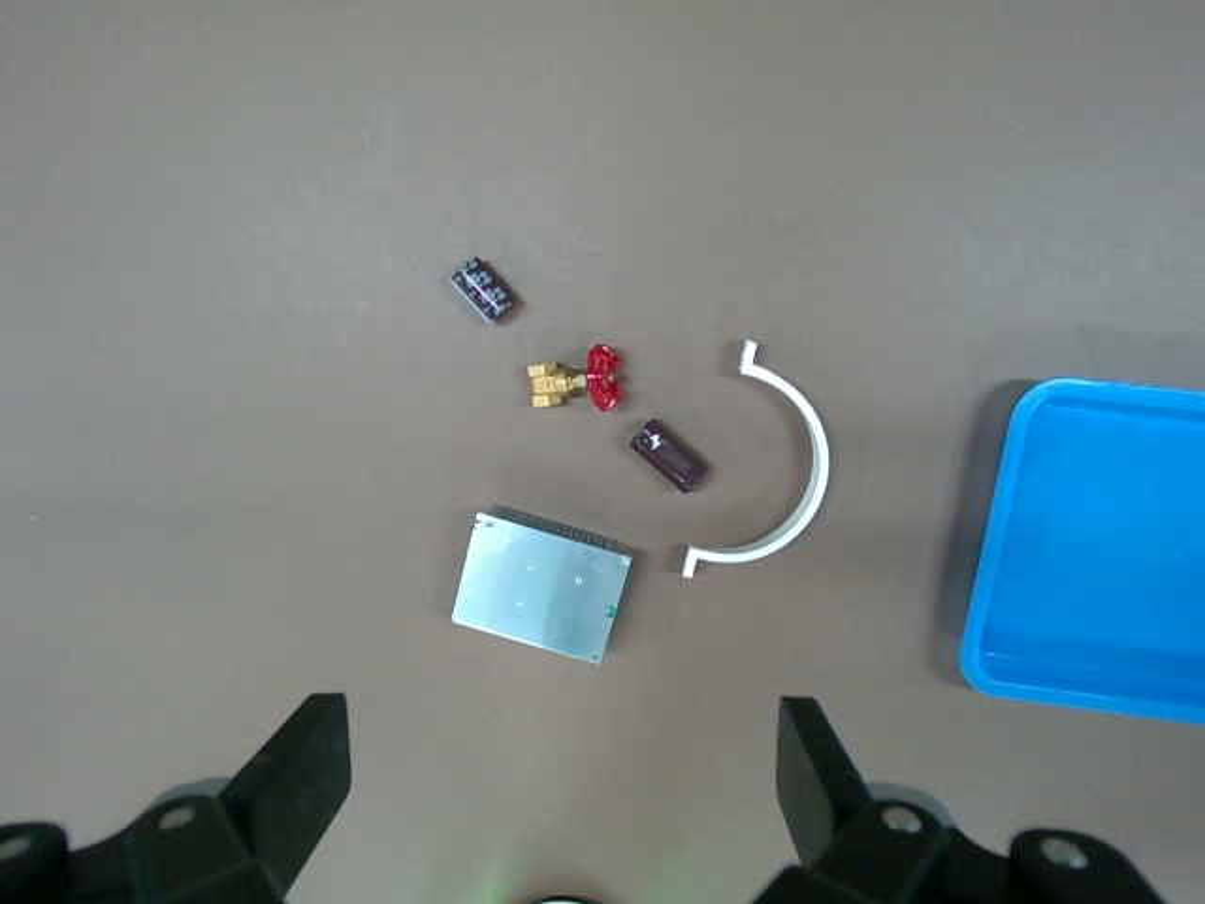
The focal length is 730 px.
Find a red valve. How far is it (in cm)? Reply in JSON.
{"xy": [605, 375], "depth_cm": 55.9}
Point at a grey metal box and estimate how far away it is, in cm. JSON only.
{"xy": [541, 582], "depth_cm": 59.5}
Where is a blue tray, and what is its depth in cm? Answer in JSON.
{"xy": [1085, 616], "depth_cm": 60.7}
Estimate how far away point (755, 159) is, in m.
0.561
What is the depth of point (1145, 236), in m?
0.552
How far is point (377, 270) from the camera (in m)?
0.596
